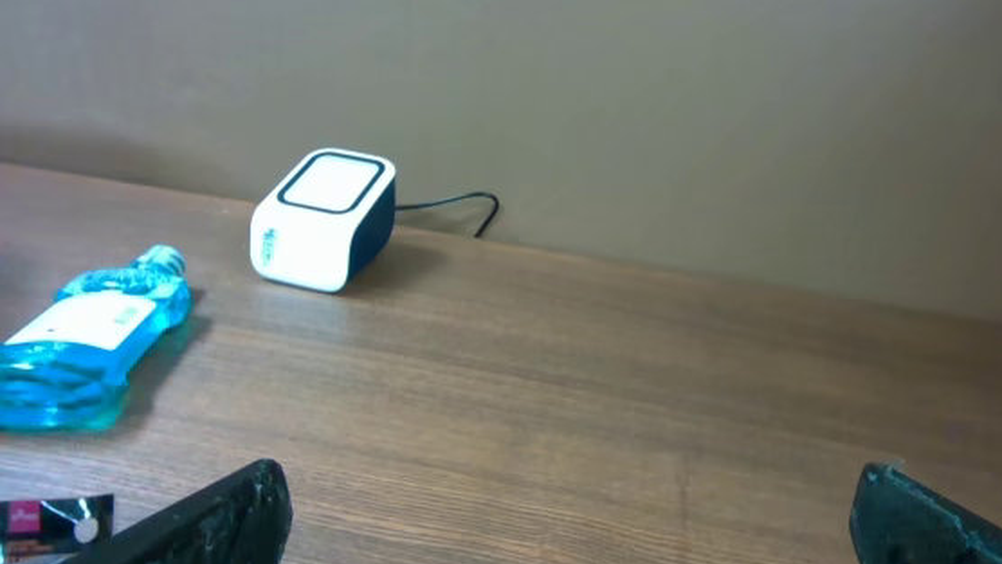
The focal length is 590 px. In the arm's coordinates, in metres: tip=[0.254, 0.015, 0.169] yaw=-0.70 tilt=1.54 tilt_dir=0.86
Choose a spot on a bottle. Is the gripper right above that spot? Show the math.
Bottle: pixel (69, 357)
Going straight down, the gripper lands: below the image
Gap right in the image ≈ -0.263 m
Gap up in the image ≈ 0.201 m
Image right, in the arm's axes = (cos(yaw), sin(yaw)) = (cos(-0.70), sin(-0.70)) = (0.765, -0.644)
Image up, in the arm's axes = (-sin(yaw), cos(yaw)) = (0.644, 0.765)
Move = gap right * image right + gap up * image up = -0.263 * (0.765, -0.644) + 0.201 * (0.644, 0.765) = (-0.072, 0.323) m
Goal = tip + move = (0.254, 0.015) + (-0.072, 0.323) = (0.182, 0.338) m
Distance to move = sqrt((-0.072)^2 + 0.323^2) = 0.331 m
Lined up (within 0.02 m)? 0.331 >= 0.02, so no
